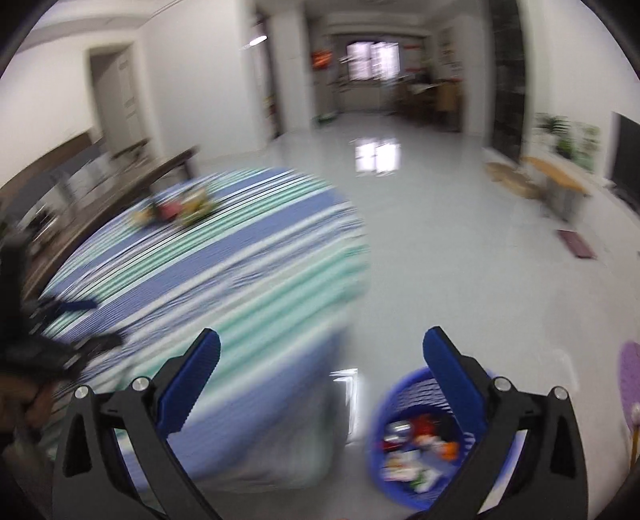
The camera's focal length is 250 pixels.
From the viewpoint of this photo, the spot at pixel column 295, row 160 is 216 cm away.
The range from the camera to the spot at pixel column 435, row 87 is 278 cm.
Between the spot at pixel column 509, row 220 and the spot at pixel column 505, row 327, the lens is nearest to the spot at pixel column 505, row 327.
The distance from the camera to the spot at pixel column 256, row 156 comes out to 248 cm.
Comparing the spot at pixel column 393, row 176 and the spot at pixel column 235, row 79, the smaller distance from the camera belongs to the spot at pixel column 393, row 176.
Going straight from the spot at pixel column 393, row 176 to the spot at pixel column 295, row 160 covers 97 cm.
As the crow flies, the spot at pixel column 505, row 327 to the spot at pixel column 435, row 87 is 387 cm.
